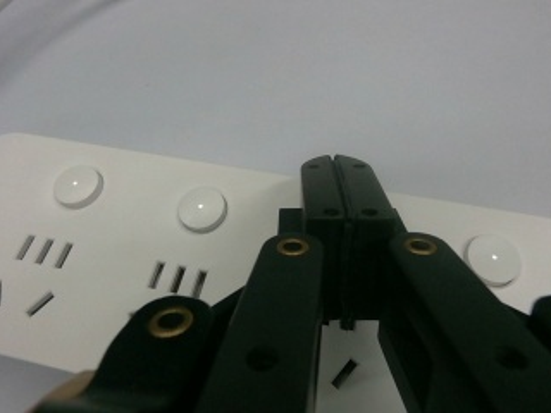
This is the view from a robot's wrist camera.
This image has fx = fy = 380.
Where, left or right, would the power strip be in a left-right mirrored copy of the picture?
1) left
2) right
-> 2) right
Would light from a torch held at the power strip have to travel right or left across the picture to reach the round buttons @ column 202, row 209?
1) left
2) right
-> 2) right
